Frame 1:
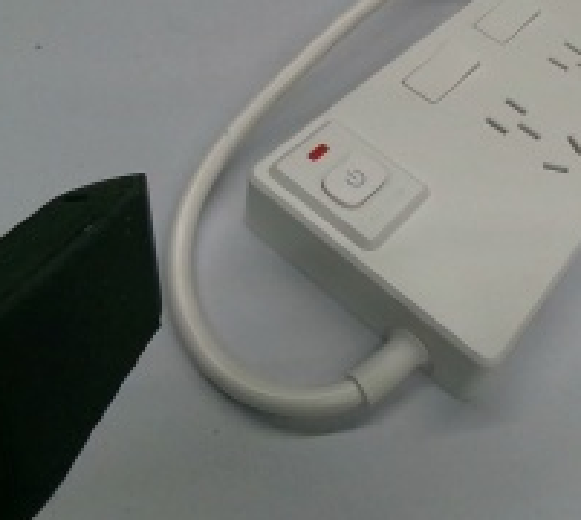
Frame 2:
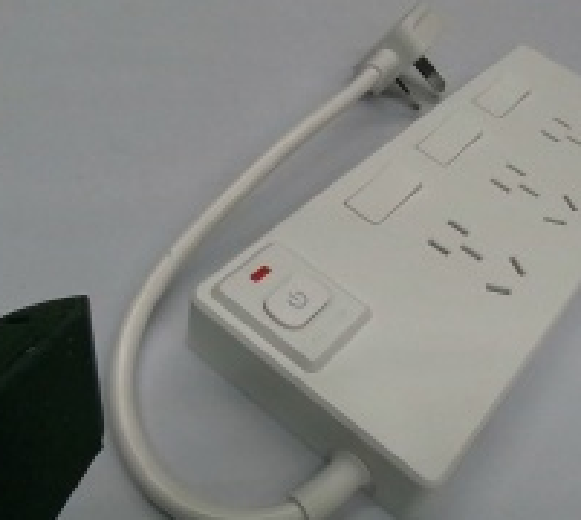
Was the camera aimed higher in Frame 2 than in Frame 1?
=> Yes
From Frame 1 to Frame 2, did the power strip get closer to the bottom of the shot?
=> Yes
